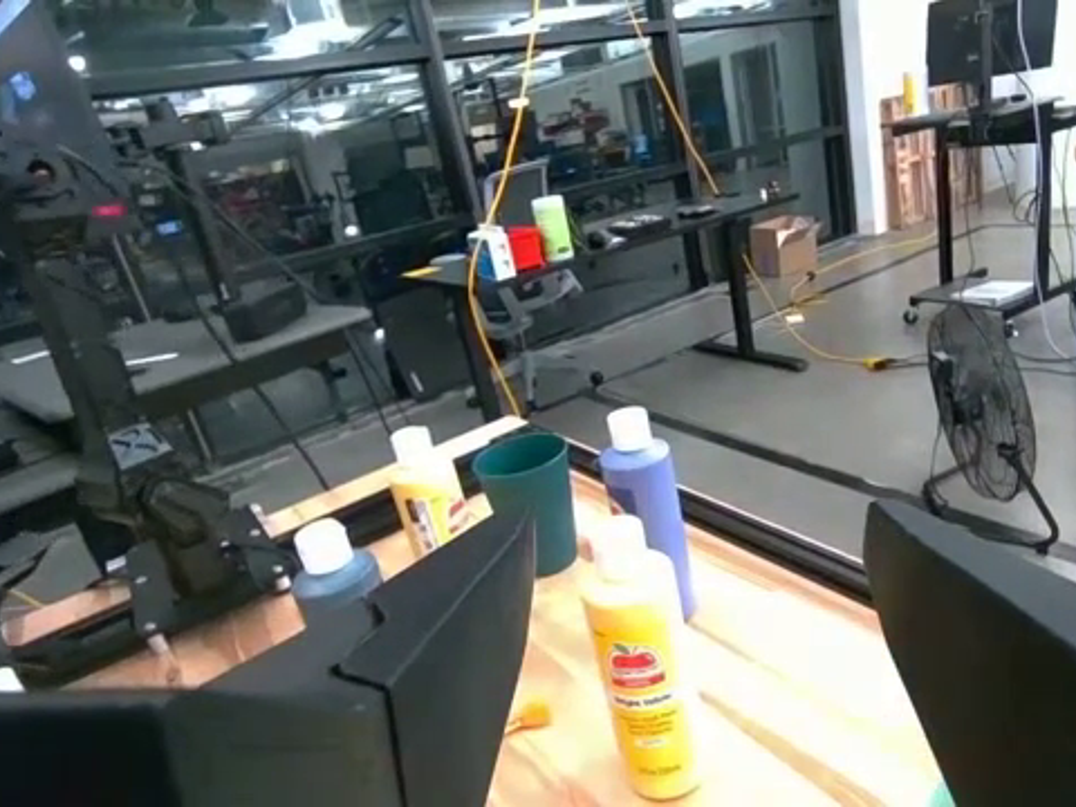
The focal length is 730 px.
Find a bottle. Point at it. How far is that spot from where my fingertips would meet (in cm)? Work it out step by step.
Where the fingertips would meet: at (715, 527), depth ≈ 10.9 cm
Bottle: at (626, 583), depth ≈ 36.2 cm
Forward = object depth - fingertip depth = 36.2 - 10.9 = 25.3 cm
Right of the fingertips ≈ -2.0 cm
Down from the fingertips ≈ 7.1 cm
Total distance = √(forward² + right² + down²) = √(25.3² + (-2.0)² + 7.1²) = 26.4 cm
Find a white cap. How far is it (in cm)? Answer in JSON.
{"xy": [323, 541], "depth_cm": 42.0}
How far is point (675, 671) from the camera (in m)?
0.377
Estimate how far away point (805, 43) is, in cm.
523.7
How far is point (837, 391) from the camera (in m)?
3.061
